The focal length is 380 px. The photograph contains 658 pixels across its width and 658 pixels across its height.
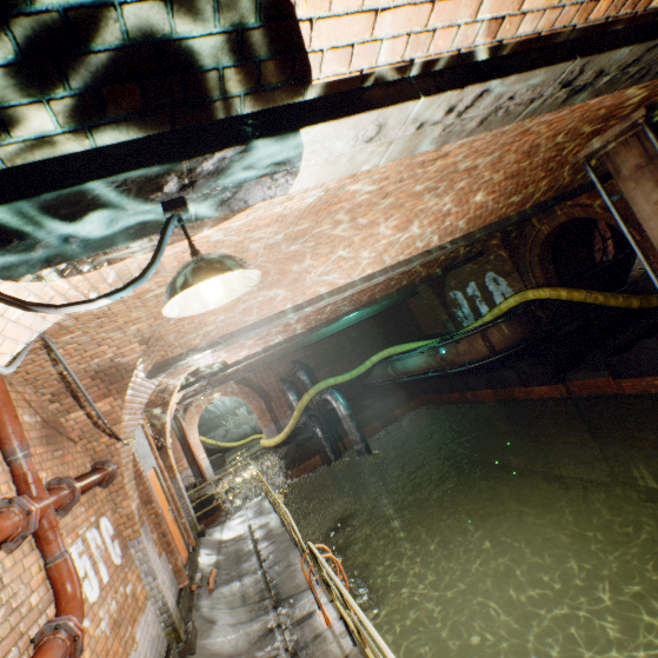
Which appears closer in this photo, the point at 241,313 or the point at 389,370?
the point at 241,313

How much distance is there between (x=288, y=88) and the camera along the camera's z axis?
1.66 meters

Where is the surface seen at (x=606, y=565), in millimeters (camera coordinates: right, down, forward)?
(7684, 6561, 10929)

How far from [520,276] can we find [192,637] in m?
14.8

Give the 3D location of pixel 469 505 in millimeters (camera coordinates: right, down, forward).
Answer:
(6065, 7685, 16845)

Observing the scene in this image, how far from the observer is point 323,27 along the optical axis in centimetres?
150

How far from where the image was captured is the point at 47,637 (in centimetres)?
275

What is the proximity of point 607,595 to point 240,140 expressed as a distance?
1379 cm

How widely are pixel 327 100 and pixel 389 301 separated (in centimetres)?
1687

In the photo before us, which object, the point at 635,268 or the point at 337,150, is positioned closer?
the point at 337,150

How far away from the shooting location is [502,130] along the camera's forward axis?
12.4 ft

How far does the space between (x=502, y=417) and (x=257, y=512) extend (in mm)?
10503

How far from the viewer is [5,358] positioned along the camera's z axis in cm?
213

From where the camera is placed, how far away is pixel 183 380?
10.3 m

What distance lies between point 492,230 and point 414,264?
7.10ft

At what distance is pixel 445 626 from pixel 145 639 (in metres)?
10.0

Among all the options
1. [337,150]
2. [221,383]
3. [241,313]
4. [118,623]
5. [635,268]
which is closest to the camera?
[337,150]

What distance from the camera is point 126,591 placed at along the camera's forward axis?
15.3ft

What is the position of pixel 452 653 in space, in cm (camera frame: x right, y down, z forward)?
(327, 867, 1037)

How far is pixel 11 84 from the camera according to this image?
1125 mm

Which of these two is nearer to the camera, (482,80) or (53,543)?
(482,80)

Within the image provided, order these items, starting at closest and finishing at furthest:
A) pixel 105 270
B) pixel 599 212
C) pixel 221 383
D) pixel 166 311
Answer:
pixel 166 311 → pixel 105 270 → pixel 599 212 → pixel 221 383

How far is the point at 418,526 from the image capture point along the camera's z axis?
1708cm
